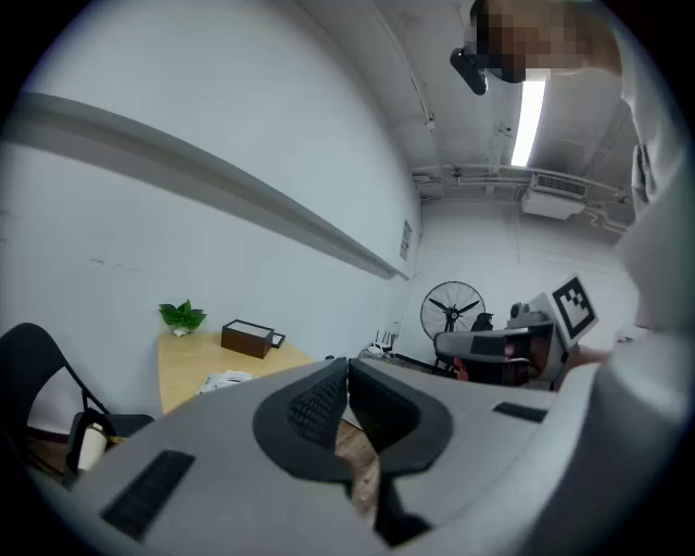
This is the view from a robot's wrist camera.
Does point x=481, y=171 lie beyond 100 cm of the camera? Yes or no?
yes
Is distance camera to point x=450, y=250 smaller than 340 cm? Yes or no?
yes
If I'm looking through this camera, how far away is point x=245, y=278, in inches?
31.9 in
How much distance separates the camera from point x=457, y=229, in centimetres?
274.1 cm
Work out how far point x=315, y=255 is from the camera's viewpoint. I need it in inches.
47.5 in
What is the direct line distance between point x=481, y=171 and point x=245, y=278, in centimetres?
337.8 cm
